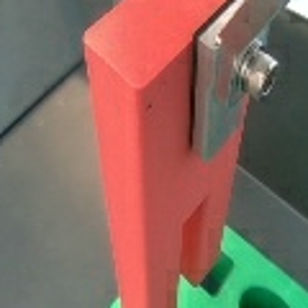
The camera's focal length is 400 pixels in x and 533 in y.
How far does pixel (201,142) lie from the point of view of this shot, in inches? About 5.3in from the camera.
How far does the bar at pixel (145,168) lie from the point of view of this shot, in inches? About 5.0in from the camera.
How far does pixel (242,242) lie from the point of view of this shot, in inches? About 14.9in from the camera.
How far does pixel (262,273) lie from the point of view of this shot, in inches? About 14.2in from the camera.
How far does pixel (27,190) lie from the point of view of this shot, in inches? About 19.0in from the camera.
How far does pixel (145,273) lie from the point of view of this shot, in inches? About 6.6in from the camera.
